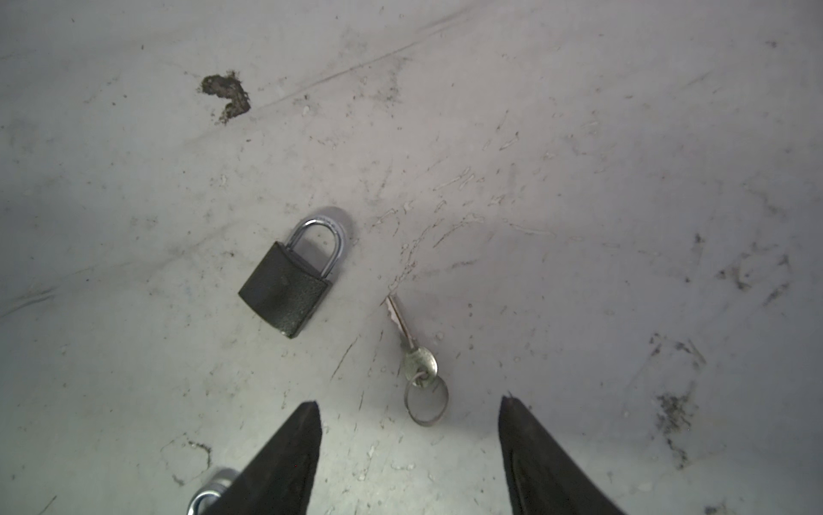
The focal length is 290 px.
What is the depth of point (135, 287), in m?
0.145
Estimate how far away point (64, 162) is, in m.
0.157
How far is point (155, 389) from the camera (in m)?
0.138
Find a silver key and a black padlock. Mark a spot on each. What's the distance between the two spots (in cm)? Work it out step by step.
Silver key: pixel (418, 360), depth ≈ 13.1 cm
Black padlock: pixel (284, 290), depth ≈ 12.7 cm
Offset across the image ≈ 6.6 cm
Depth offset = 13.1 - 12.7 = 0.4 cm
Straight-line distance = √(offset across the image² + depth offset²) = √(6.6² + 0.4²) = 6.6 cm
